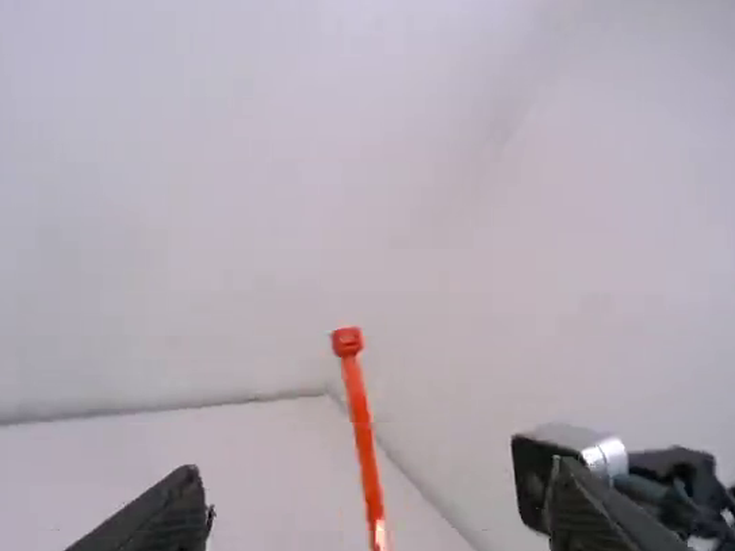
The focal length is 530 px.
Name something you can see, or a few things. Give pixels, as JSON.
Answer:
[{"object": "slim red plastic cable tie", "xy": [360, 442]}]

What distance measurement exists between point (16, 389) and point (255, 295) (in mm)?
302

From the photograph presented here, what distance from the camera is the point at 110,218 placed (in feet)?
1.700

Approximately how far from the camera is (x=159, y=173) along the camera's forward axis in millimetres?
531

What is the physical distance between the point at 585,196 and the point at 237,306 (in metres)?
0.636

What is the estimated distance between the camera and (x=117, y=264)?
0.554m

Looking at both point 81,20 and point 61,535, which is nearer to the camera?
point 81,20

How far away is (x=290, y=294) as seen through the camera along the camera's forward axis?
2.646 ft

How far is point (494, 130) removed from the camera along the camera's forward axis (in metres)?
0.973

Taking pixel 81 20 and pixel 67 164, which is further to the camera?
pixel 67 164

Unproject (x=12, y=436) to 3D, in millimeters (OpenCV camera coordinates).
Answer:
(-367, 167, 540)

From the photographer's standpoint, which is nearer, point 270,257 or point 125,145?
point 125,145

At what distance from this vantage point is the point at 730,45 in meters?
0.872

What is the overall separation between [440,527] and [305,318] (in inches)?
17.57

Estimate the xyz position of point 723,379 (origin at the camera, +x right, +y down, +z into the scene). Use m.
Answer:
(0.552, 0.162, 0.799)

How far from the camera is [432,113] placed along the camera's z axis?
80.3 cm

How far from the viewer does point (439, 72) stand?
2.483ft

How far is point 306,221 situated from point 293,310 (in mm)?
169
